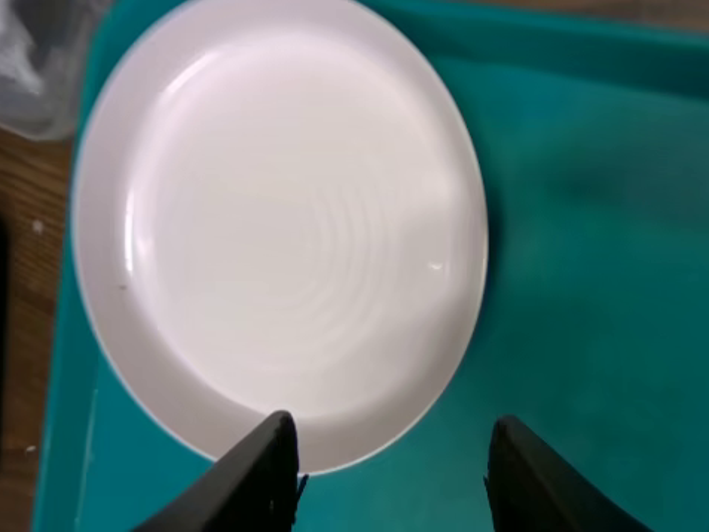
Query: Of two statements, 'the teal tray at 671,345 is left of the centre' and 'the teal tray at 671,345 is right of the centre', which is true, the second or the first?
Result: The second
Query: Would the teal tray at 671,345 mostly fit inside a crop of the image's left half?
Result: No
